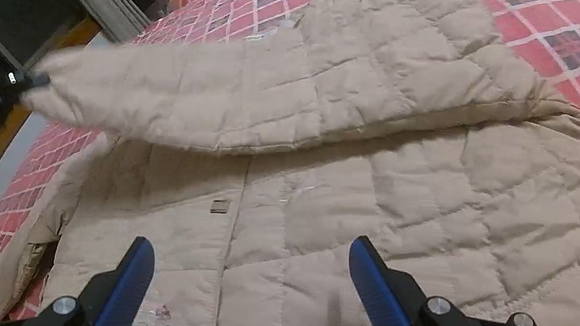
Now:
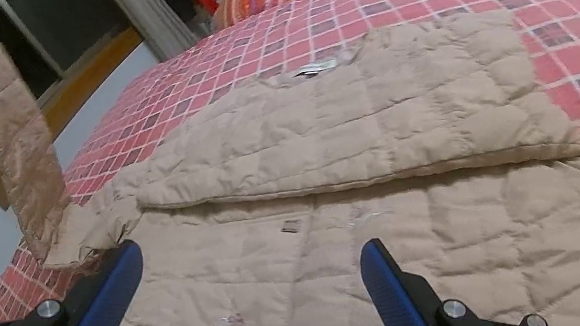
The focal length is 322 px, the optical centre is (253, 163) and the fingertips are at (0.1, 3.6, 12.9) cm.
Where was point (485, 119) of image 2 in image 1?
[432, 75]
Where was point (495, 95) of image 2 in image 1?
[446, 50]
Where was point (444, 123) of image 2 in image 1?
[384, 83]
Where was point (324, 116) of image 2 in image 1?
[257, 82]
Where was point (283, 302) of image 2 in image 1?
[208, 292]
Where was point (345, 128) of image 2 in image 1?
[276, 92]
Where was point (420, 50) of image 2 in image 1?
[365, 10]
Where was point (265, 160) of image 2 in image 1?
[193, 134]
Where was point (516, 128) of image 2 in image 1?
[469, 84]
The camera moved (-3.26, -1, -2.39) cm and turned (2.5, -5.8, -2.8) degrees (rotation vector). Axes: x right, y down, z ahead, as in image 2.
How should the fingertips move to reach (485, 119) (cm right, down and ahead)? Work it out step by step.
Same point in image 1: (432, 75)
Lens distortion: too large to triangulate
Depth by eye ~ 18.0 cm
Right of the camera ~ 16.3 cm
Down from the camera ~ -3.1 cm
From the fingertips = (right, down, depth) - fingertips = (16.3, -3.1, 18.0) - (0.1, 3.6, 12.9) = (16.2, -6.7, 5.1) cm
Between the fingers? no
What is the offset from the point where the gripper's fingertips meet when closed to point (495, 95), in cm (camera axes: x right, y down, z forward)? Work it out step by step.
Same point in image 1: (446, 50)
Lens distortion: too large to triangulate
Depth by eye ~ 18.5 cm
Right of the camera ~ 18.1 cm
Down from the camera ~ -5.0 cm
From the fingertips = (right, down, depth) - fingertips = (18.1, -5.0, 18.5) - (0.1, 3.6, 12.9) = (18.0, -8.6, 5.6) cm
Between the fingers? no
